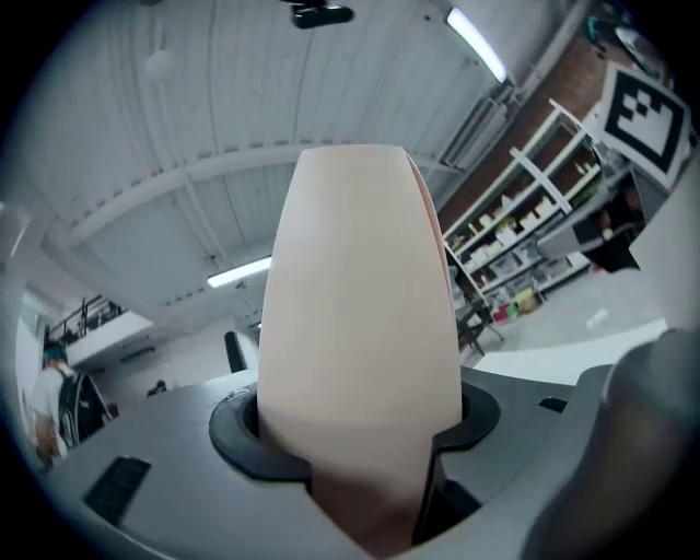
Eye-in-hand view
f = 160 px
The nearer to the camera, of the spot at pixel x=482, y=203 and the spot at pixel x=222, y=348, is the spot at pixel x=482, y=203.
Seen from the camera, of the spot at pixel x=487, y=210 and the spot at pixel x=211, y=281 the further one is the spot at pixel x=487, y=210.
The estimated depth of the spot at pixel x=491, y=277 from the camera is 261 centimetres.
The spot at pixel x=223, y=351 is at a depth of 306 centimetres.
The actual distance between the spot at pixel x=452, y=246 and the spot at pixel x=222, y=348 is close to 563 centimetres.
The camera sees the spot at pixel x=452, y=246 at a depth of 317 centimetres.
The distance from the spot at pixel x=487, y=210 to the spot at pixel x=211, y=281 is 475 centimetres.
